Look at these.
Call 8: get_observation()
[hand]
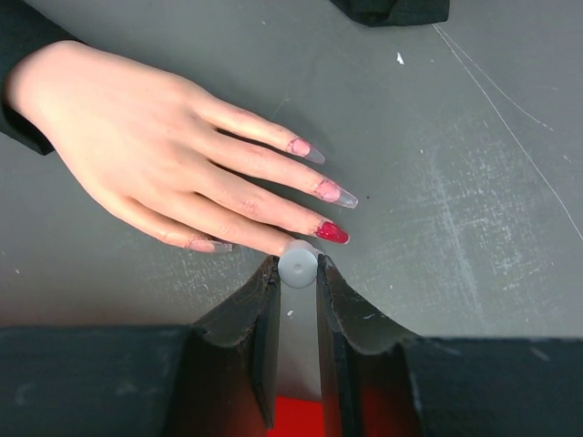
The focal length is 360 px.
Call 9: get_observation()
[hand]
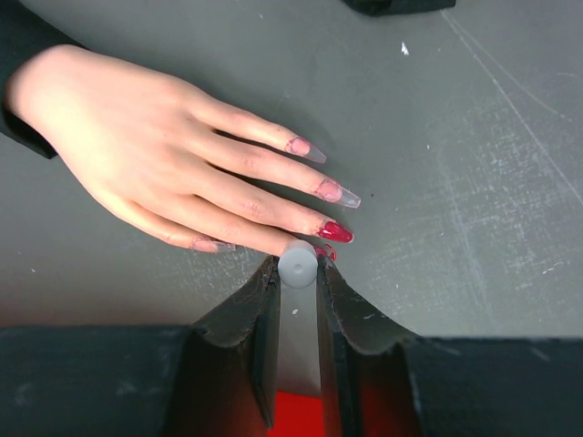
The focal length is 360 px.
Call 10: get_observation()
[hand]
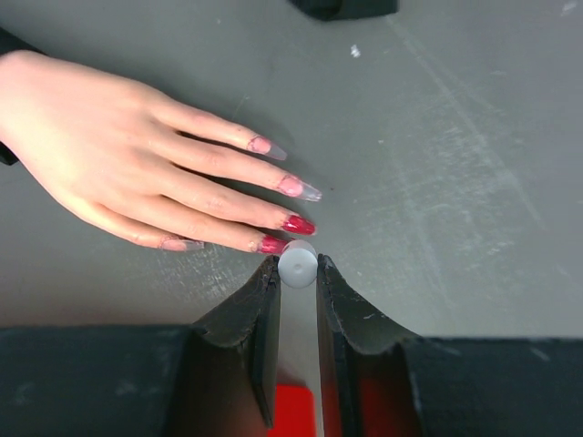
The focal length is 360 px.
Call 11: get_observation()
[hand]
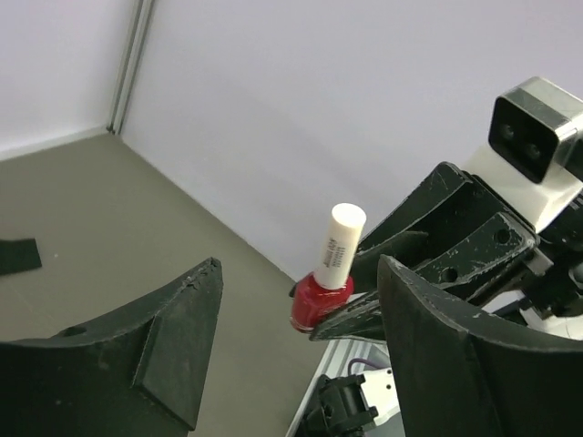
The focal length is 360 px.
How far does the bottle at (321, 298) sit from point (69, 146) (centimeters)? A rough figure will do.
79 cm
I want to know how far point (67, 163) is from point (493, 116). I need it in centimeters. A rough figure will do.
79 cm
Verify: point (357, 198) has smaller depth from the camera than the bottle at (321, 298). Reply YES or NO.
NO
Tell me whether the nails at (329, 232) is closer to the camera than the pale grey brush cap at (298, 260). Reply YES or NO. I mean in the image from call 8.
NO
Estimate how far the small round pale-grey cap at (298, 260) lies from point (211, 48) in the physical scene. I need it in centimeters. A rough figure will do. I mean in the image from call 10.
14 cm
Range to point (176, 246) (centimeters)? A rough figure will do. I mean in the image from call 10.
21 cm
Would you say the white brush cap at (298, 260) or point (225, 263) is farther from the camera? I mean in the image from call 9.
point (225, 263)
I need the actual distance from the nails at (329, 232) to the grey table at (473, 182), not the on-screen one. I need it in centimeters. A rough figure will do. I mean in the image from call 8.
9 cm
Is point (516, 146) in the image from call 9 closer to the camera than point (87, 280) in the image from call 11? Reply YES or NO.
YES
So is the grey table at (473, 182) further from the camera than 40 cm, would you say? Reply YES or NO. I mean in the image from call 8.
NO
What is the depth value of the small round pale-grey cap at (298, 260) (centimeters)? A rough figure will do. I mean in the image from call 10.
13 cm
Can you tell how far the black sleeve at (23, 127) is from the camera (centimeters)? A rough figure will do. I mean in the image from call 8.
19 cm
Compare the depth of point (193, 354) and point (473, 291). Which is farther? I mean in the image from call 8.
point (473, 291)
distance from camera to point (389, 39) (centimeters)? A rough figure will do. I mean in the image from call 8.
19 cm
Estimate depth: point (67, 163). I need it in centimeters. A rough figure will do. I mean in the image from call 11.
73 cm
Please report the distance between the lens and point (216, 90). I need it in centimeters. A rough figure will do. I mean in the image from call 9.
20 cm
